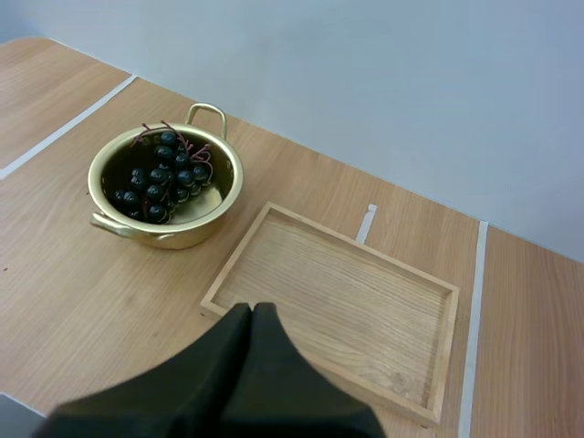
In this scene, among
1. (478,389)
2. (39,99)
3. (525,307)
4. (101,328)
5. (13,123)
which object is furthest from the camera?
(39,99)

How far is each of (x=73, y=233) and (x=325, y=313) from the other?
306 millimetres

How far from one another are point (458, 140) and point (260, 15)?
0.293 meters

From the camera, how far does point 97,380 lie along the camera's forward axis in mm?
328

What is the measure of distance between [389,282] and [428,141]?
19.5cm

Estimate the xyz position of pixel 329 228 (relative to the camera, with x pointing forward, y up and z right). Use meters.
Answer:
(0.475, -0.008, 0.048)

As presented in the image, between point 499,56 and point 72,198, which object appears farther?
point 72,198

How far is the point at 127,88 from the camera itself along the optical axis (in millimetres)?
574

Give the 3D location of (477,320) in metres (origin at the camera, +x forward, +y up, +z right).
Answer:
(0.429, -0.120, 0.224)

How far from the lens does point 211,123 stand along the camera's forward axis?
55.6 cm

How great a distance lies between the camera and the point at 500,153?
0.439 m

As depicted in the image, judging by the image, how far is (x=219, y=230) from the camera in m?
0.446

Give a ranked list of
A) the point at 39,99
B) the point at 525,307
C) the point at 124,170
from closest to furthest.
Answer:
the point at 124,170
the point at 525,307
the point at 39,99

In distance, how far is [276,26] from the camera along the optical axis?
43.4cm

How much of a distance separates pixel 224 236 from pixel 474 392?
0.333 meters

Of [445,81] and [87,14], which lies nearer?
[445,81]

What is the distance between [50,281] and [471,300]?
49.0cm

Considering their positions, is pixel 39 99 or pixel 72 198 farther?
pixel 39 99

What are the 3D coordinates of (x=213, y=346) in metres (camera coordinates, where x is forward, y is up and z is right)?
(0.081, -0.029, -0.018)

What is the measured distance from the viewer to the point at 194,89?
56.7cm

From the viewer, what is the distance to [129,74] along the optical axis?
593 mm

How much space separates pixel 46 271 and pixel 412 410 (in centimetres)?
40.5

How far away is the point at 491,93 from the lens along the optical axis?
1.283 ft
